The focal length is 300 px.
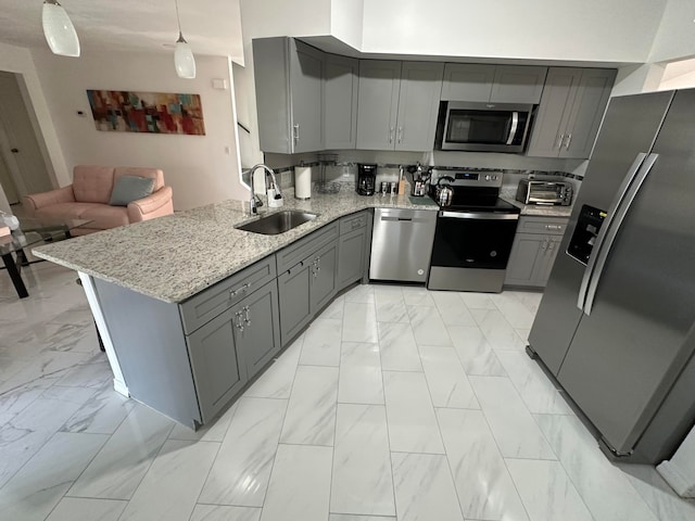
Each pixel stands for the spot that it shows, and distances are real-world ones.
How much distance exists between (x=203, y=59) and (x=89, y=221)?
326 centimetres

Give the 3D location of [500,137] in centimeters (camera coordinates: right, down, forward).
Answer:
(147, -119, 290)

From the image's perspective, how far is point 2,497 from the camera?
1.33 meters

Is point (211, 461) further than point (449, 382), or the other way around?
point (449, 382)

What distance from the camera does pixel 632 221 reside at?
4.79 feet

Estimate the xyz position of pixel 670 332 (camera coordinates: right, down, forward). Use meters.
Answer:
(1.39, 0.31, 1.29)

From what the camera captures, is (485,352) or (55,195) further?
(55,195)

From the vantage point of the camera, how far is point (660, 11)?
236 centimetres

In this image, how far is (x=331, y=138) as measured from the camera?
112 inches

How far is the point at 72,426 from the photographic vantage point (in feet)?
5.44

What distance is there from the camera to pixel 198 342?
4.62 feet

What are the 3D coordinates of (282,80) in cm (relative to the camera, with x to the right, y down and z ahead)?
(-48, -132, 221)

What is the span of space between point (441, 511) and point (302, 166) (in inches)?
107

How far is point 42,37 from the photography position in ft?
13.9

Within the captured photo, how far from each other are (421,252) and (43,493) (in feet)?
9.66

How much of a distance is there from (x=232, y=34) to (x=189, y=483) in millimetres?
4281

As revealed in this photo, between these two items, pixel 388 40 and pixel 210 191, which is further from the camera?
pixel 210 191

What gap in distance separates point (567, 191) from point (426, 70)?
75.1 inches

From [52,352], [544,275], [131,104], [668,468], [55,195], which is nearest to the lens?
[668,468]

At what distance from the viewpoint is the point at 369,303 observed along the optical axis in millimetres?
2914

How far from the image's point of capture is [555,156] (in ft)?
9.84

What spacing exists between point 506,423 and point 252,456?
1430 mm

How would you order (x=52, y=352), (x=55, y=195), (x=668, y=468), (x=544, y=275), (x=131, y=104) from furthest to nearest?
(x=131, y=104)
(x=55, y=195)
(x=544, y=275)
(x=52, y=352)
(x=668, y=468)
